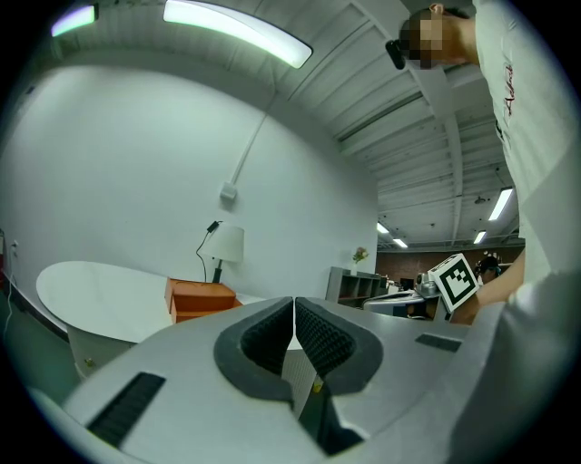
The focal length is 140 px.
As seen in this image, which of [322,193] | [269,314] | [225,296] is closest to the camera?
[269,314]

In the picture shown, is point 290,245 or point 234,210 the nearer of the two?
point 234,210

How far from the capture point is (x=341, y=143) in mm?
1583

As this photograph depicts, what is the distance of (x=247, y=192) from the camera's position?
2.904ft

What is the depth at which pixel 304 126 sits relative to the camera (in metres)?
1.261

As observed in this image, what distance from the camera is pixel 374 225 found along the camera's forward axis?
1.855 meters

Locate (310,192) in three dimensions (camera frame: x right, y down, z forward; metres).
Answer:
(0.156, -0.334, 1.194)

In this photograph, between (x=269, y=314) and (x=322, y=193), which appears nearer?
(x=269, y=314)

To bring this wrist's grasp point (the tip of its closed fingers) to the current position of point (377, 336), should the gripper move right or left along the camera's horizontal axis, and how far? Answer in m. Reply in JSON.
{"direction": "right", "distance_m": 0.033}

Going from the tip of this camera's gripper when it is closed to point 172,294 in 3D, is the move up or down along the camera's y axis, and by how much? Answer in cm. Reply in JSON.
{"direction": "down", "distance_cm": 14.6}

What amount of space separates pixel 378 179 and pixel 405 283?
4517 mm

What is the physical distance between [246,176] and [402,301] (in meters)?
0.998

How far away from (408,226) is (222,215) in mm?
4751

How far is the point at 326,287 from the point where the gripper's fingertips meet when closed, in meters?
1.232

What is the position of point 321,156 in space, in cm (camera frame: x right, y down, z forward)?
(31.2, -78.8, 134.7)

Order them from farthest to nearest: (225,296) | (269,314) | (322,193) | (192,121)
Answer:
(322,193), (192,121), (225,296), (269,314)

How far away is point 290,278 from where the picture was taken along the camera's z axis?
100.1cm

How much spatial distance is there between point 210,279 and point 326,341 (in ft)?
2.765

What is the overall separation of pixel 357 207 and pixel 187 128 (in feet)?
6.037

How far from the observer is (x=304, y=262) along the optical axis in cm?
108.8

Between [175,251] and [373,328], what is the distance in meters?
0.891

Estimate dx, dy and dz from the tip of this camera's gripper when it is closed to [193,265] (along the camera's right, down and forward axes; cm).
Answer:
(-56.6, 14.7, 55.7)

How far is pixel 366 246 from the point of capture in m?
1.665

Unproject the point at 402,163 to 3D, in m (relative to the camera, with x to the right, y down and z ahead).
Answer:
(1.654, -1.001, 1.619)

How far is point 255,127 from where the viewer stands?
3.118ft

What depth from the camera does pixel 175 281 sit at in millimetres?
417

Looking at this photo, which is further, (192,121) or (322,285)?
(322,285)
